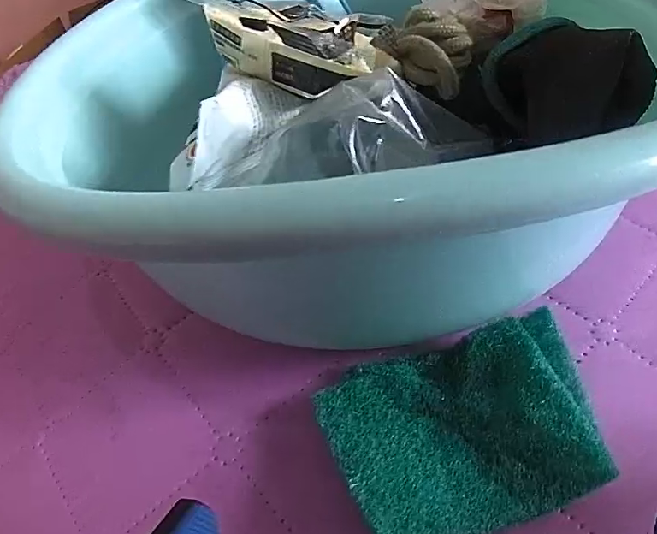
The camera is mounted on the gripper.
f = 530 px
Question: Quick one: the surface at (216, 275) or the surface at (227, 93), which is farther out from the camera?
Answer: the surface at (227, 93)

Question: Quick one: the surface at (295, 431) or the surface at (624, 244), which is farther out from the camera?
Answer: the surface at (624, 244)

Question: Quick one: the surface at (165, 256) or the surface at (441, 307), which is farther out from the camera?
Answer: the surface at (441, 307)

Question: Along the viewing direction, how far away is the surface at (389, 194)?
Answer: 7.9 centimeters

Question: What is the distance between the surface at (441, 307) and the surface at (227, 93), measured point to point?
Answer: 9.3 centimeters

